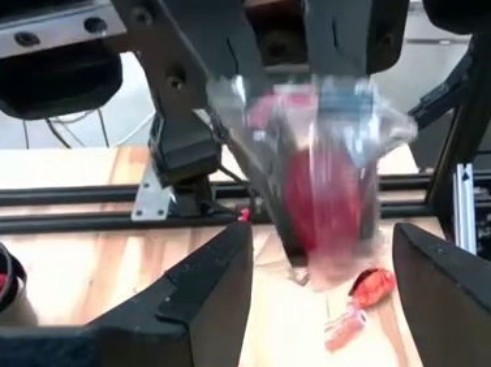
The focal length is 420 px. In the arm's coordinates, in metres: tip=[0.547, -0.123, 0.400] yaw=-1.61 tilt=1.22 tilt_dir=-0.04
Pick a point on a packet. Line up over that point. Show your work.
Packet: at (322, 182)
Spot straight below the gripper: (325, 240)
Offset right in the picture ≈ -0.004 m
Offset up in the picture ≈ -0.017 m, ignoring height (the point only appears above the landing spot because of the viewpoint)
Picture right, in the arm's axes = (cos(yaw), sin(yaw)) = (cos(-1.61), sin(-1.61)) = (-0.039, -0.999)
Picture up, in the arm's axes = (-sin(yaw), cos(yaw)) = (0.999, -0.039)
Move = offset right · picture right + offset up · picture up = -0.004 · (-0.039, -0.999) + (-0.017) · (0.999, -0.039) = (-0.017, 0.005) m
Goal = tip + move = (0.547, -0.123) + (-0.017, 0.005) = (0.530, -0.118) m
Length of the move = √((-0.017)² + 0.005²) = 0.018 m
Lined up already (within 0.02 m)? 0.018 < 0.02, so yes
